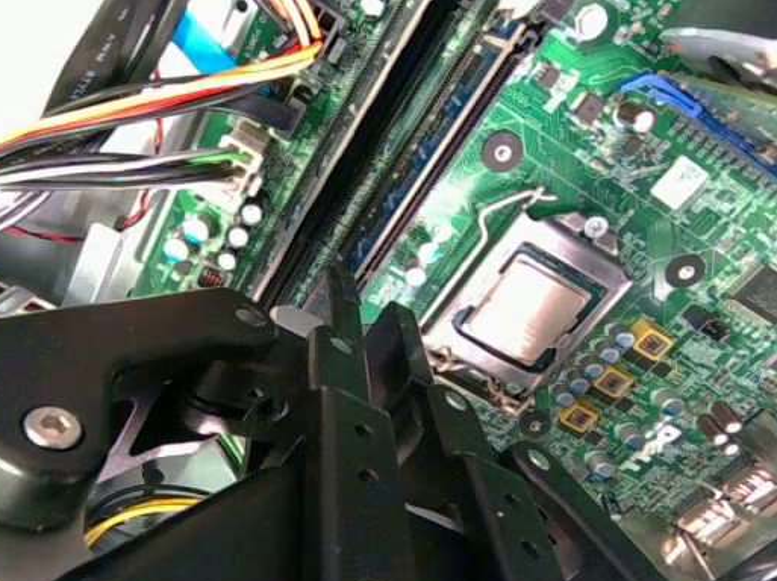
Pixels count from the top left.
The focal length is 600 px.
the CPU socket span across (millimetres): 63
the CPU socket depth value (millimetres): 199
